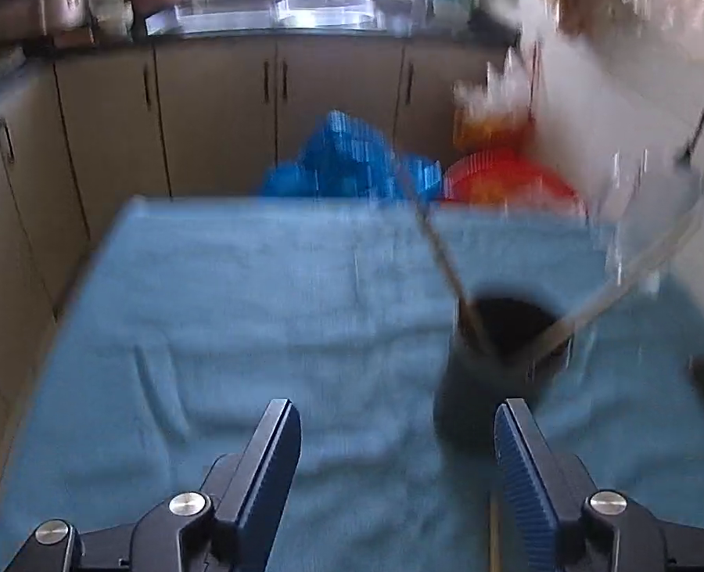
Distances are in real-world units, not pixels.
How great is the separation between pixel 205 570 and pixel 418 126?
1480 millimetres

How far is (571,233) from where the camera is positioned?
0.586 m

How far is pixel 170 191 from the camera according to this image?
1.505 meters

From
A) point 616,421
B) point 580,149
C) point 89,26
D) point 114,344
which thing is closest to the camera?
point 616,421

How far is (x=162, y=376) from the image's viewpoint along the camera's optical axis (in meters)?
0.371

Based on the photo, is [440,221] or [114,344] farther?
[440,221]

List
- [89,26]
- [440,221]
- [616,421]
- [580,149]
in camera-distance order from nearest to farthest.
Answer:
[616,421] < [440,221] < [580,149] < [89,26]

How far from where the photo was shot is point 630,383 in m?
0.391

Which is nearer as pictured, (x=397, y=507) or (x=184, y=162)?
(x=397, y=507)

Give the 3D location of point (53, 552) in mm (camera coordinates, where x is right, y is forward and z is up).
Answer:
(-53, 61, -45)

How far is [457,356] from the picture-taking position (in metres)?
0.304

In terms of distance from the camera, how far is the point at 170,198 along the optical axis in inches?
59.95

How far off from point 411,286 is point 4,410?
116.2cm

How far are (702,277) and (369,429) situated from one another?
23.94 inches

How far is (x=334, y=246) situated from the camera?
1.727ft

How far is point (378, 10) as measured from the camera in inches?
59.77

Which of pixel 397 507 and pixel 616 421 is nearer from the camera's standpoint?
pixel 397 507

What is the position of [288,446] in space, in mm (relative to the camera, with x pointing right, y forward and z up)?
(-15, 106, -37)

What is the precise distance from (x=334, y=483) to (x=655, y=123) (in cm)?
79.8

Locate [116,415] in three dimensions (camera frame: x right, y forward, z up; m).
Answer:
(-0.187, 0.337, -0.100)

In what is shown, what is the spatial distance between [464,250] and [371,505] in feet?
1.069

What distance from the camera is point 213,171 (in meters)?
1.474

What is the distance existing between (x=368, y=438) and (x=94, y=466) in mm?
208
